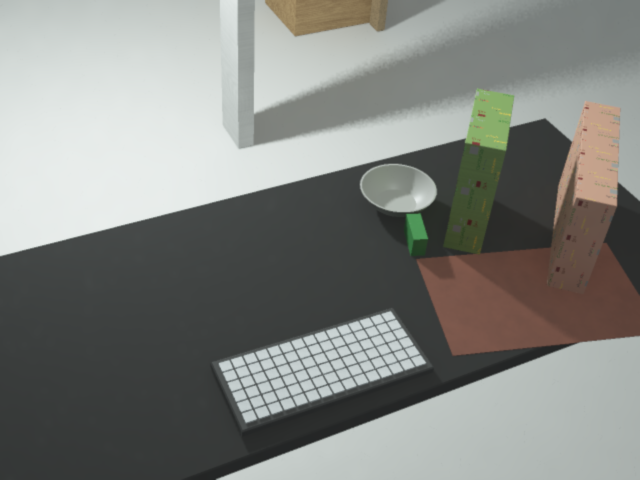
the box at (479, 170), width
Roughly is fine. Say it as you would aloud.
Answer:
Six centimetres
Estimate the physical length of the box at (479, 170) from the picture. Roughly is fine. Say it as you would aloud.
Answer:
Twenty-seven centimetres
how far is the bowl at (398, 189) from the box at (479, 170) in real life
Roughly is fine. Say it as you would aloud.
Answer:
Twenty-five centimetres
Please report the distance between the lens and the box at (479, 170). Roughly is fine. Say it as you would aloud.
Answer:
One hundred thirty-five centimetres
